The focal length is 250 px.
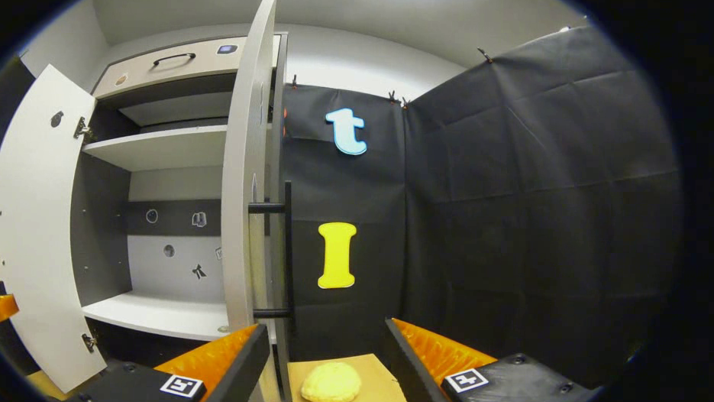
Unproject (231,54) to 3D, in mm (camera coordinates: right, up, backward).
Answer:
(-262, 388, -406)

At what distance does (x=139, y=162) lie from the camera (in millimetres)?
449

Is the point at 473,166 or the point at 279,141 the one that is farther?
the point at 473,166

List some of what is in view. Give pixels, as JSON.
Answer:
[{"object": "door", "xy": [40, 234]}]

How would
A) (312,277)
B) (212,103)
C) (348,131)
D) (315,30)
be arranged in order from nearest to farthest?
(212,103) → (312,277) → (348,131) → (315,30)

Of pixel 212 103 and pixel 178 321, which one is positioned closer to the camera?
pixel 178 321

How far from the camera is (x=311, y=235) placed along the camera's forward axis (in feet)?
3.06

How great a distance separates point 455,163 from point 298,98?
0.76 meters

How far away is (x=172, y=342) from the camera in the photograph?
456mm

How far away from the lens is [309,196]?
955 mm

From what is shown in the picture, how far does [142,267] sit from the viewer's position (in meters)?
0.46

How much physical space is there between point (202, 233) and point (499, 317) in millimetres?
915

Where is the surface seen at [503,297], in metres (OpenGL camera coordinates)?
(0.471, -0.321, -0.603)

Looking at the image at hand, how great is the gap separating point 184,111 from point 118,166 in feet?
0.90

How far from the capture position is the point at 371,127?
43.17 inches

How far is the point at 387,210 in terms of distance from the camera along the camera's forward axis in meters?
1.04

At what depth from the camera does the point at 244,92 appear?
0.15 meters

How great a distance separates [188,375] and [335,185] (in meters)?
0.95
